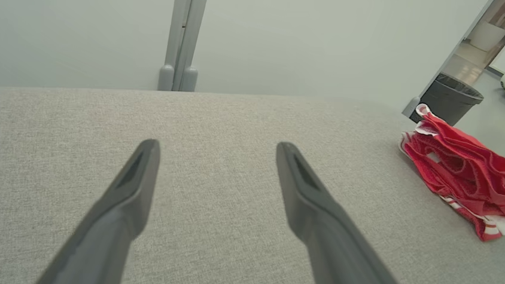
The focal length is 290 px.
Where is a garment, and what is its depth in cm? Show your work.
Pixel: (468, 174)
Edge pixels: (444, 199), (491, 151)
Size in the image = sqrt((491 - 444)^2 + (199 - 151)^2) = 67 px
Real size: about 8.5 cm
Distance = focal length * real size / size in the image = 290 * 8.5 / 67 = 36.8 cm
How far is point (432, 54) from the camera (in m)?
1.021
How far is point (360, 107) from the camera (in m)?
0.588
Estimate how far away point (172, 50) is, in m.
0.775
